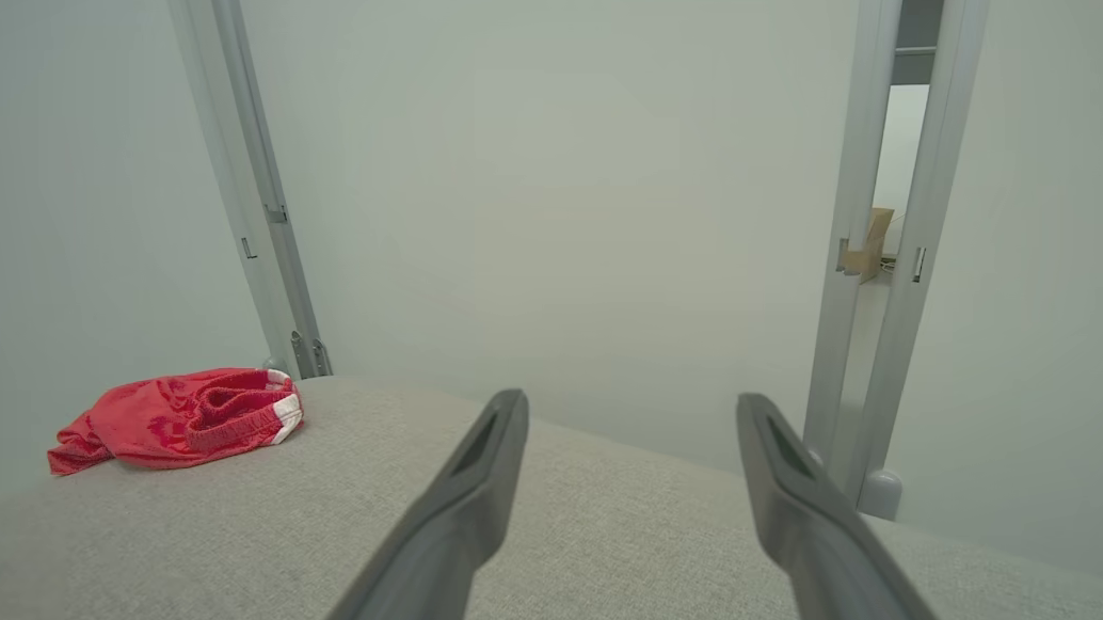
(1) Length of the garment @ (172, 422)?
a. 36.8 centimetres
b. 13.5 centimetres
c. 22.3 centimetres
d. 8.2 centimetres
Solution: c. 22.3 centimetres
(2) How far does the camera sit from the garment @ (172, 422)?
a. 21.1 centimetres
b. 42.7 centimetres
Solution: b. 42.7 centimetres
